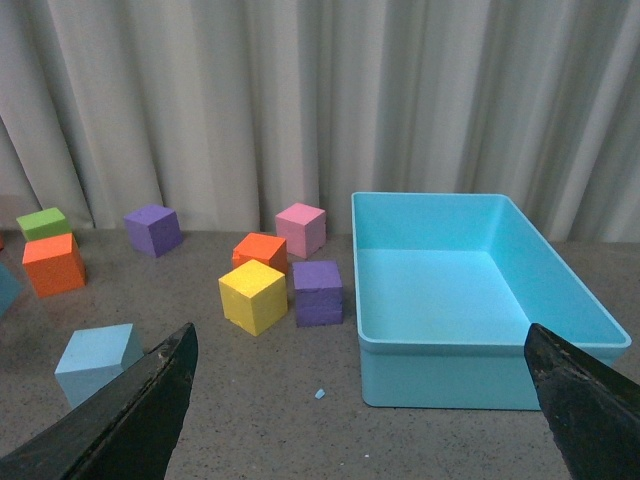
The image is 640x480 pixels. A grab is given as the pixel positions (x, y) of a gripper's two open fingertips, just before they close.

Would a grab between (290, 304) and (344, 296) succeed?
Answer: Yes

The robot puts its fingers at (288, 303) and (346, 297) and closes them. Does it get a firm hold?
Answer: Yes

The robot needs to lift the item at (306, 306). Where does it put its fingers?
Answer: [[288, 299], [346, 297]]

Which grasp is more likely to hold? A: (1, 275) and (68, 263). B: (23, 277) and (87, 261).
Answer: B

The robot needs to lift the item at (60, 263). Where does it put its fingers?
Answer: [[23, 272], [87, 257]]

